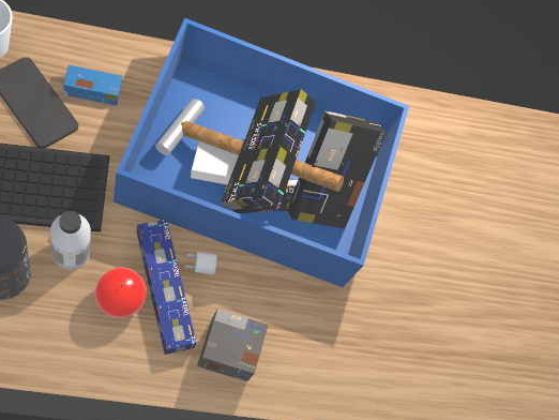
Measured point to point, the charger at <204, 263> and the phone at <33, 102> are 0.39 m apart.
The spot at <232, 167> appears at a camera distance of 1.44 m.
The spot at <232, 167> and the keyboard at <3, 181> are 0.36 m apart.
